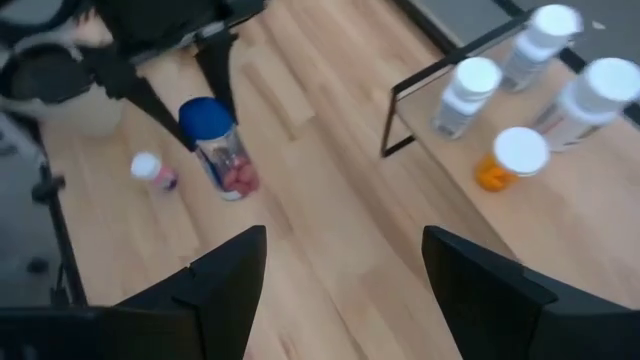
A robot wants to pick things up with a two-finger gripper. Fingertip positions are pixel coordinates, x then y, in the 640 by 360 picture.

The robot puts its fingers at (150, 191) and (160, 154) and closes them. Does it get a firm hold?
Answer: Yes

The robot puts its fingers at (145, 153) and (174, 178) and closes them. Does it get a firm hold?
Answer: Yes

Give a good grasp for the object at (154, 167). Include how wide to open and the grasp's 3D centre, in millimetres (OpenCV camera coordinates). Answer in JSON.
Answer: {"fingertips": [[142, 187], [166, 156]], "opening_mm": 60, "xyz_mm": [-259, -18, 511]}

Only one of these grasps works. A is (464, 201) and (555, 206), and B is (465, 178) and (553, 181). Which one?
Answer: B

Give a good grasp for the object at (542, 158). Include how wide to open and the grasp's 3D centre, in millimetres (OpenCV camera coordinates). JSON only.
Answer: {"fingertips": [[479, 140], [536, 187]], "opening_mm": 67, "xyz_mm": [184, -19, 312]}

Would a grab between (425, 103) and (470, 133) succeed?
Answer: No

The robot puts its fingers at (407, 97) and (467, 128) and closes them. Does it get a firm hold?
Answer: No

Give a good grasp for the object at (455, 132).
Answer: [[436, 84], [496, 108]]

